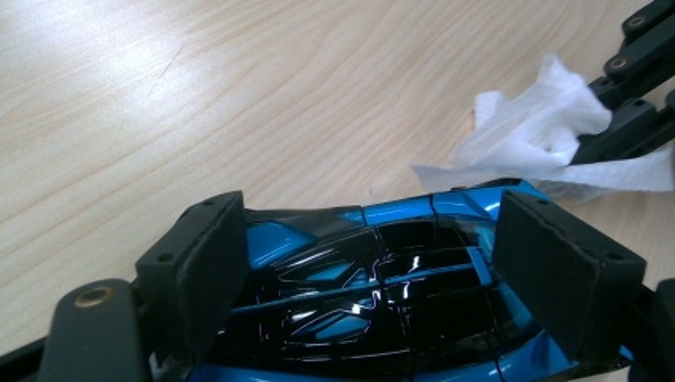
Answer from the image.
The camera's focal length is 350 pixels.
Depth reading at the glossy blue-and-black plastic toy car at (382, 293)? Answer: Approx. 8.4 centimetres.
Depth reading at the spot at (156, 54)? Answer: Approx. 18.3 centimetres.
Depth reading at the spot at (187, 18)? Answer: Approx. 20.2 centimetres.
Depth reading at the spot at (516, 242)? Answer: Approx. 8.0 centimetres.
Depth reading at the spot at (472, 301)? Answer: Approx. 9.3 centimetres.
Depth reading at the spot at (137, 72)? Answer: Approx. 17.5 centimetres.
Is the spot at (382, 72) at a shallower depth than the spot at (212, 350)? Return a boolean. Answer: False
